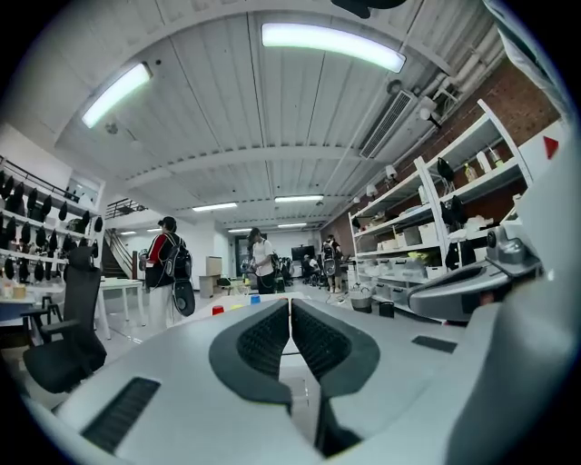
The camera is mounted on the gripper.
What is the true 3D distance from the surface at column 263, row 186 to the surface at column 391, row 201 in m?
2.86

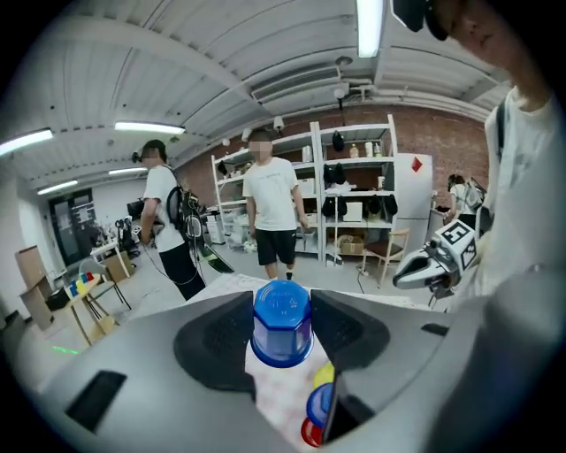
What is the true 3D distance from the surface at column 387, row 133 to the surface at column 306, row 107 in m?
1.43

